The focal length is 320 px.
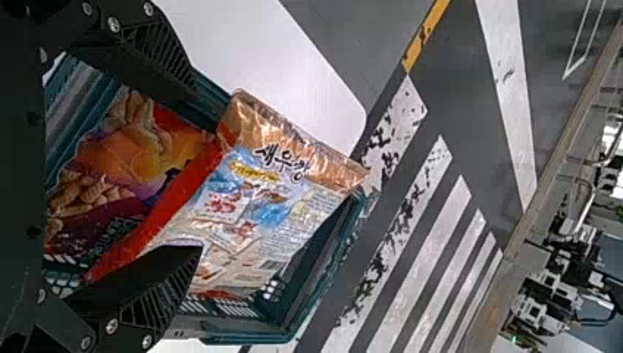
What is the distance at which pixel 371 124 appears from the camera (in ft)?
6.02

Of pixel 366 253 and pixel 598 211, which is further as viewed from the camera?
pixel 598 211

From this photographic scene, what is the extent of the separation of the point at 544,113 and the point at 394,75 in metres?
3.66

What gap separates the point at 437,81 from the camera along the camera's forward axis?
2186 millimetres

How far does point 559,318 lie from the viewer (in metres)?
7.41

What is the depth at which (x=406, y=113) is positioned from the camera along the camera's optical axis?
2051 millimetres

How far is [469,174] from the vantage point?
3.13 meters

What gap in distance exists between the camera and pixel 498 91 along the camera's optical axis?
299.1 cm

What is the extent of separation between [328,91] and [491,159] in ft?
11.49

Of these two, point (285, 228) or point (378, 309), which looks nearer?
point (285, 228)

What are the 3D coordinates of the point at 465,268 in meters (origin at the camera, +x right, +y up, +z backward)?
(1.955, -1.191, -4.039)

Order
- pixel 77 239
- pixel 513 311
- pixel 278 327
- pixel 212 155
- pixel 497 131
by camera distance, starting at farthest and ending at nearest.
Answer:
pixel 513 311
pixel 497 131
pixel 278 327
pixel 77 239
pixel 212 155

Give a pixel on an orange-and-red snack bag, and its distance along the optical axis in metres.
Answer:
[147,147], 0.252 metres

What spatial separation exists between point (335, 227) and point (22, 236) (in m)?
0.32

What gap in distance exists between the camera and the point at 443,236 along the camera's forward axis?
3156 mm

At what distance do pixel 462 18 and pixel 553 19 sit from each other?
2064 mm

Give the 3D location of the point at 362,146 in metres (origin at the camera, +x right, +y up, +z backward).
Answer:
(0.293, 0.167, -1.852)

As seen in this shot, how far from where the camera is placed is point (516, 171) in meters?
4.27
